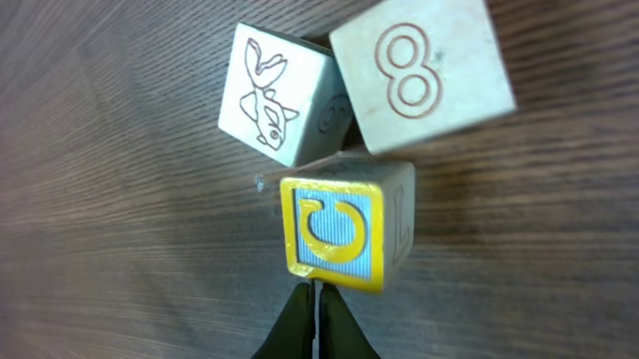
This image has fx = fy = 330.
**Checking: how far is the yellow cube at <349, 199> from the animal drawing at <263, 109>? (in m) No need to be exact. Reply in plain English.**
Taking depth into account, the yellow cube at <349, 199> and the animal drawing at <263, 109> are 0.03 m apart.

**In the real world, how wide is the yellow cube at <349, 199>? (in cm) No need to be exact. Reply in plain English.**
The yellow cube at <349, 199> measures 4 cm across.

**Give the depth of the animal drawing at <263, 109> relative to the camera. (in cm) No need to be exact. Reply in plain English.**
The animal drawing at <263, 109> sits 9 cm from the camera.

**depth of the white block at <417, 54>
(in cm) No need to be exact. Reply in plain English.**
The distance from the camera to the white block at <417, 54> is 6 cm.

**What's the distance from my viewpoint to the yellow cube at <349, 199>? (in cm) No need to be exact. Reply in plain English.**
From the lens, the yellow cube at <349, 199> is about 8 cm away.

